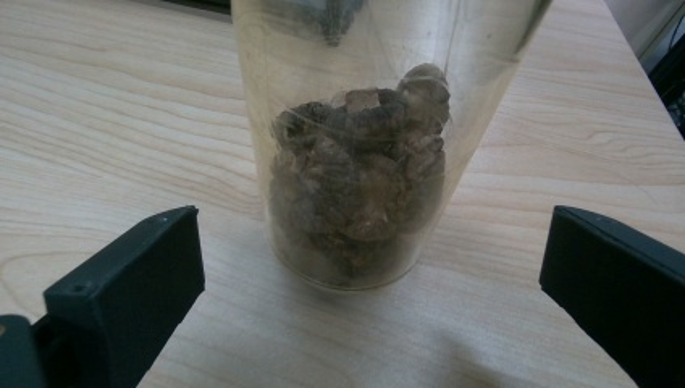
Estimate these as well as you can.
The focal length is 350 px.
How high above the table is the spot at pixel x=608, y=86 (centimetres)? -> 0.0
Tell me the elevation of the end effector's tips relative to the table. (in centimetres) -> 2.6
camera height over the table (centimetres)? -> 11.7
